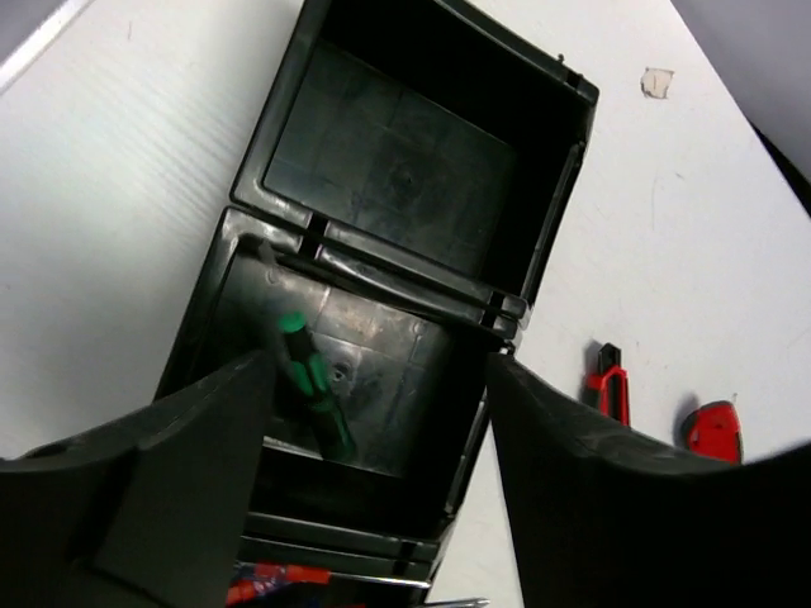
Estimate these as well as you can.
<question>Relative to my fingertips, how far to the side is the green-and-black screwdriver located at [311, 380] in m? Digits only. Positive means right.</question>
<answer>-0.03</answer>
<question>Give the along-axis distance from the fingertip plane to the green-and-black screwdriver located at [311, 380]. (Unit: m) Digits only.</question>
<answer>0.04</answer>
